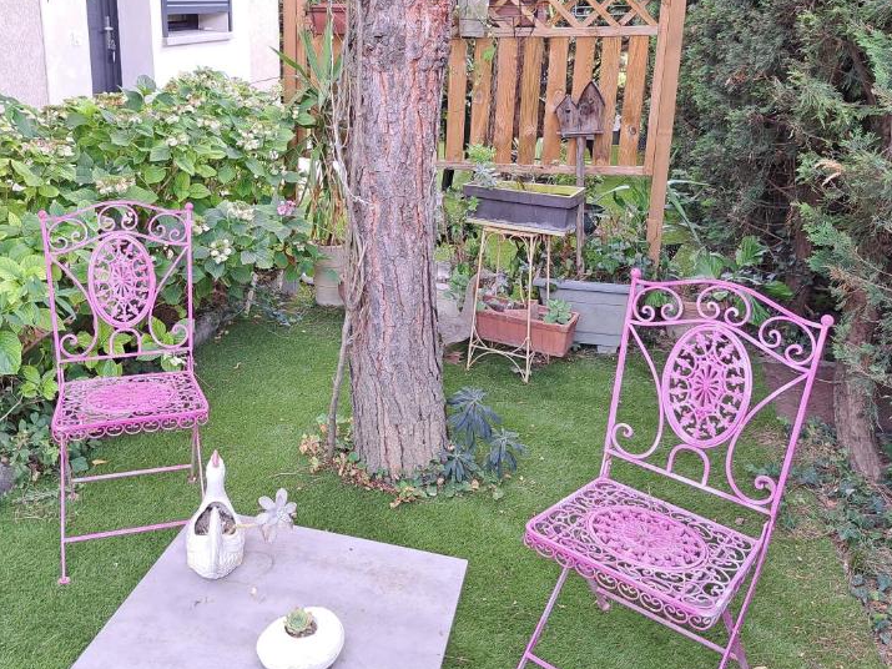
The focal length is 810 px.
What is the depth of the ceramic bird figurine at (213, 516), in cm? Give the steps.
Edges: (215, 450), (215, 580)
Real span ≈ 32.3 cm
Span in the image = 580 − 450 = 130 px
Distance = focal length × real span / span in the image = 810 × 32.3 / 130 = 201.3 cm
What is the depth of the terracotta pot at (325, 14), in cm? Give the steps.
Edges: (306, 18), (347, 18)
Real span ≈ 25.7 cm
Span in the image = 347 − 306 = 41 px
Distance = focal length × real span / span in the image = 810 × 25.7 / 41 = 507.7 cm
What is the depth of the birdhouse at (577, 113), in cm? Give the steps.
Edges: (588, 81), (588, 139)
Real span ≈ 32.4 cm
Span in the image = 139 − 81 = 58 px
Distance = focal length × real span / span in the image = 810 × 32.4 / 58 = 452.5 cm
